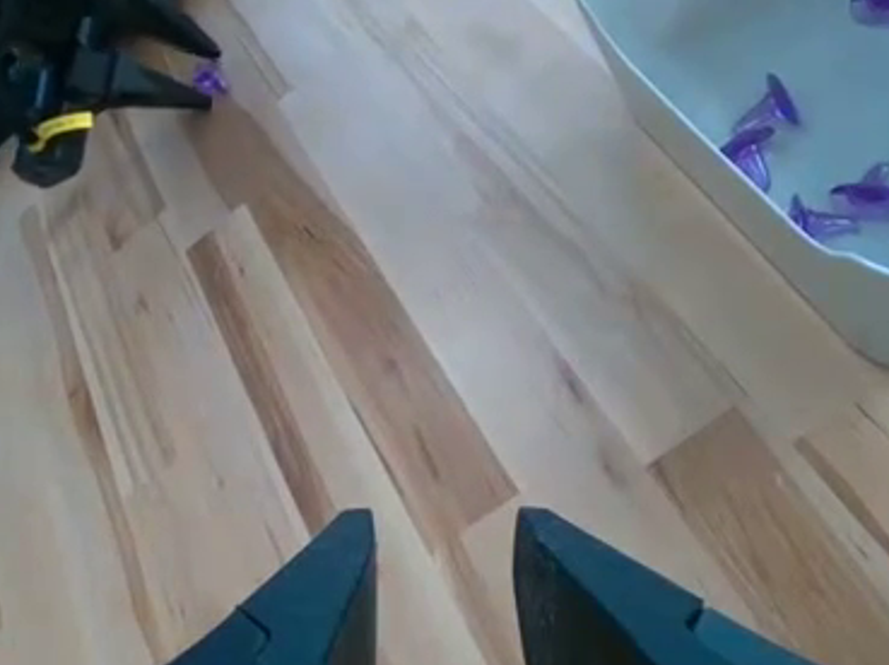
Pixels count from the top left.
Operator: In the tool frame, what's the up-or-down component of the offset to the yellow tag from the tool axis, in millimetres? Just the number. Use signs: + is up.
Robot: 53
Operator: am i left of the yellow tag
Answer yes or no.
Robot: No
Operator: Give the along-axis distance from the fingertip plane to the yellow tag. (Unit: millimetres) Just the number.
Robot: 327
